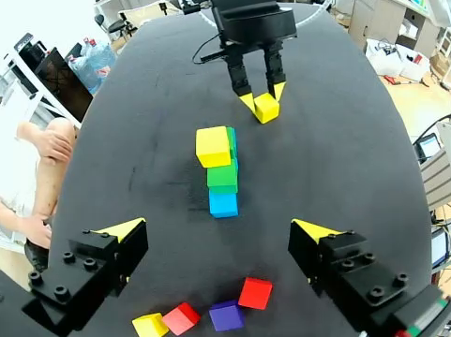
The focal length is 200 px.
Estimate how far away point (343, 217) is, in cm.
20.8
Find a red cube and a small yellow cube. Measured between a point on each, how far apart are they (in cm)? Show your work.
Red cube: pixel (255, 296), depth ≈ 16.2 cm
Small yellow cube: pixel (267, 108), depth ≈ 27.7 cm
Difference across the image ≈ 21.7 cm
Depth difference = 27.7 - 16.2 = 11.5 cm
Distance = sqrt(difference across the image^2 + depth difference^2) = sqrt(21.7^2 + 11.5^2) = 24.6 cm
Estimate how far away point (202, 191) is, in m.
0.26
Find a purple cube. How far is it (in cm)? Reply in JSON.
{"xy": [225, 314], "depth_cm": 15.6}
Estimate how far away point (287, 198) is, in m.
0.24
